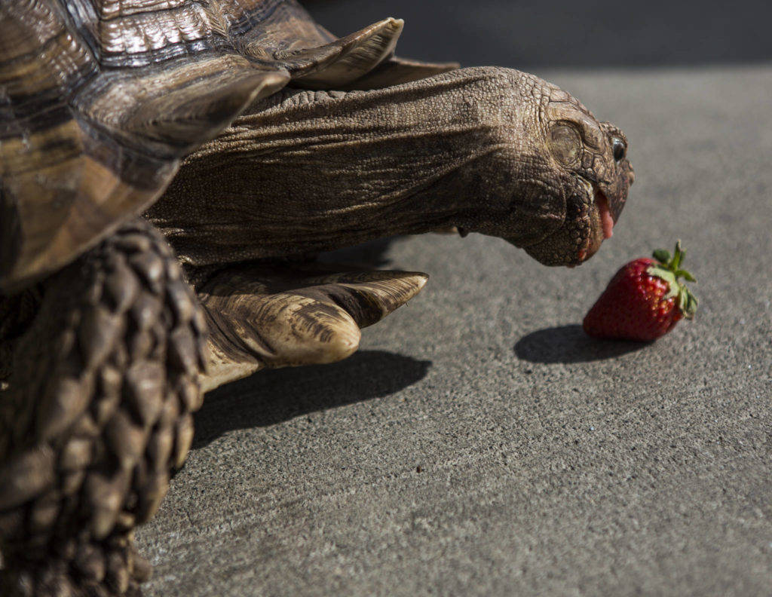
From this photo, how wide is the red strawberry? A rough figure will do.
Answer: 3 centimetres
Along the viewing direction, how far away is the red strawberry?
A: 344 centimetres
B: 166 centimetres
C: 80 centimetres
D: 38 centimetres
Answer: D
